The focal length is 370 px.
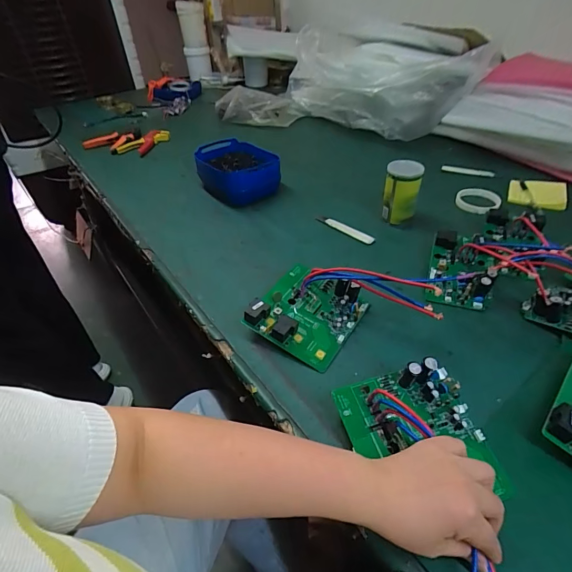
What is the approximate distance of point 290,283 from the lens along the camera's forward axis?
59.7cm

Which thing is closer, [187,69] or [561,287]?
[561,287]

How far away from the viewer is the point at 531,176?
0.86 meters

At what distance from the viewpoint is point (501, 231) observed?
680 mm

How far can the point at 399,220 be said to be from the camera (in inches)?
29.25

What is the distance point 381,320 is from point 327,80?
825 millimetres

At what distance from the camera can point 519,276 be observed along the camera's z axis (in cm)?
62.6

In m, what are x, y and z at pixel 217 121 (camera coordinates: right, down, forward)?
(-0.242, -0.584, 1.327)

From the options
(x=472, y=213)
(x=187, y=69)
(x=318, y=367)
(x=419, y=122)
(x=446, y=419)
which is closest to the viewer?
(x=446, y=419)

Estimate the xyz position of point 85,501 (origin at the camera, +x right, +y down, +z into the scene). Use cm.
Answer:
(-13.8, 14.9, 25.8)

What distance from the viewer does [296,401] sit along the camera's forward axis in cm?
46.3

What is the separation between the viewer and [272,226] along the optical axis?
2.513ft

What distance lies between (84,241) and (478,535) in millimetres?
1820

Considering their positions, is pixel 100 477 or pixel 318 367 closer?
pixel 100 477

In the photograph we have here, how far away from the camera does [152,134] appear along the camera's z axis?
3.893 feet

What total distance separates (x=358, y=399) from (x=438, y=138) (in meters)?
0.88

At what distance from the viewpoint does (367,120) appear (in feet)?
3.62

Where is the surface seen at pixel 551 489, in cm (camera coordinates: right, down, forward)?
(27.0, 20.7, 37.9)

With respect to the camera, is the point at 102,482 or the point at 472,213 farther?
the point at 472,213

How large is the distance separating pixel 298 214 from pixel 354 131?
0.51 metres

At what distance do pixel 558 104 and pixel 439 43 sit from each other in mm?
363

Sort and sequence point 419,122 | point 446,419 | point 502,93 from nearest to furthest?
point 446,419 → point 502,93 → point 419,122

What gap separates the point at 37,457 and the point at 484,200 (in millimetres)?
857
